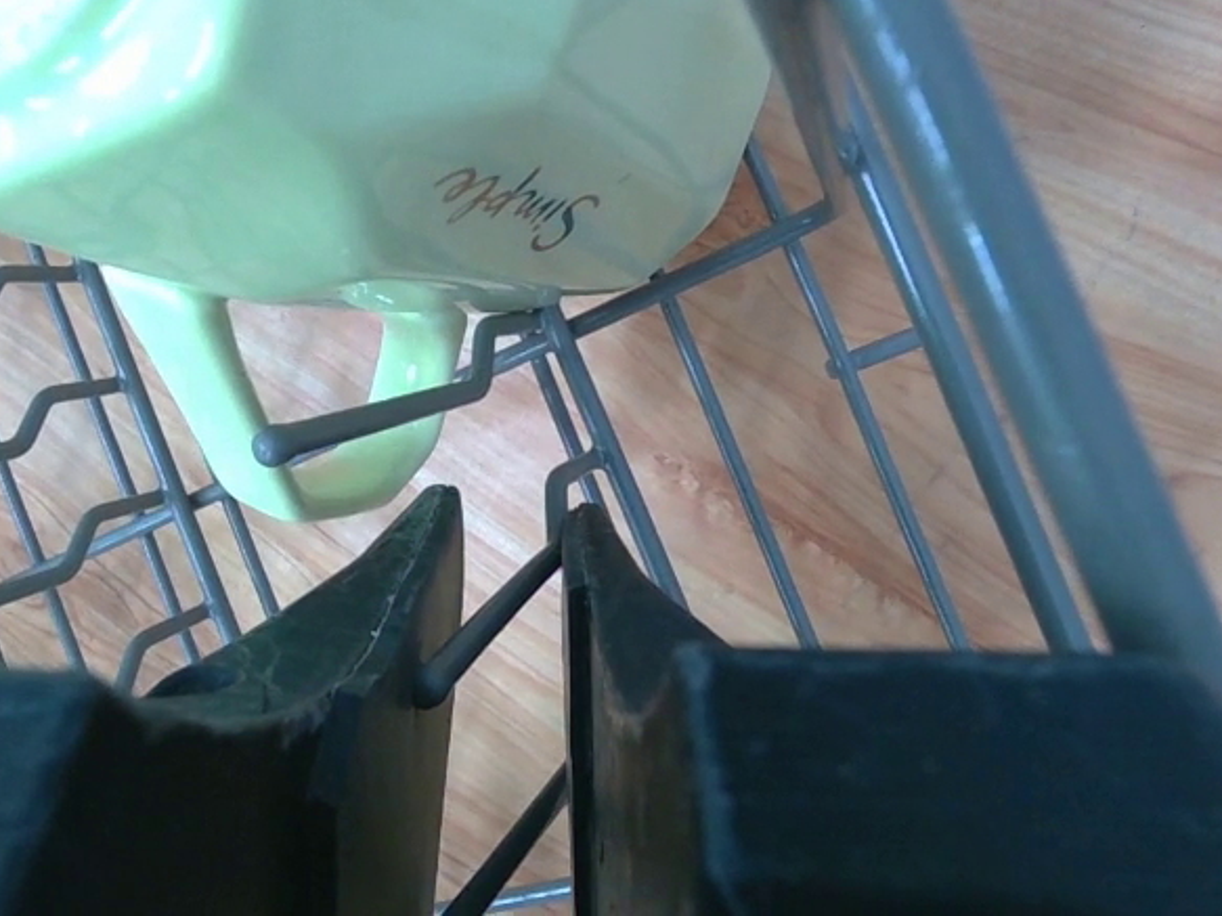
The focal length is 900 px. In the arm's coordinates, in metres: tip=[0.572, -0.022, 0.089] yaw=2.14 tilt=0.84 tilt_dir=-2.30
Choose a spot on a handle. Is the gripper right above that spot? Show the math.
Handle: pixel (334, 487)
Where the gripper would land: (612, 460)
Offset right in the picture ~ -0.019 m
Offset up in the picture ~ 0.007 m (as if seen from straight overhead; perspective puts the point's pixel below the landing spot)
Picture right, in the arm's axes = (cos(yaw), sin(yaw)) = (cos(2.14), sin(2.14)) = (-0.539, 0.842)
Picture up, in the arm's axes = (-sin(yaw), cos(yaw)) = (-0.842, -0.539)
Move = offset right * picture right + offset up * picture up = -0.019 * (-0.539, 0.842) + 0.007 * (-0.842, -0.539) = (0.004, -0.020) m
Goal = tip + move = (0.572, -0.022) + (0.004, -0.020) = (0.576, -0.042) m
Distance to move = sqrt(0.004**2 + (-0.020)**2) = 0.02040 m
Lined up (within 0.02 m)? 0.02040 >= 0.02, so no
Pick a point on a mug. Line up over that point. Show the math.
Mug: pixel (388, 114)
Where the gripper would land: (612, 460)
Offset right in the picture ~ 0.011 m (as if seen from straight overhead; perspective puts the point's pixel left of the landing spot)
Offset up in the picture ~ 0.050 m
Picture right, in the arm's axes = (cos(yaw), sin(yaw)) = (cos(2.14), sin(2.14)) = (-0.539, 0.842)
Picture up, in the arm's axes = (-sin(yaw), cos(yaw)) = (-0.842, -0.539)
Move = offset right * picture right + offset up * picture up = 0.011 * (-0.539, 0.842) + 0.050 * (-0.842, -0.539) = (-0.048, -0.018) m
Goal = tip + move = (0.572, -0.022) + (-0.048, -0.018) = (0.524, -0.040) m
Distance to move = sqrt((-0.048)**2 + (-0.018)**2) = 0.051 m
Lined up before the move (within 0.02 m)? 0.051 >= 0.02, so no
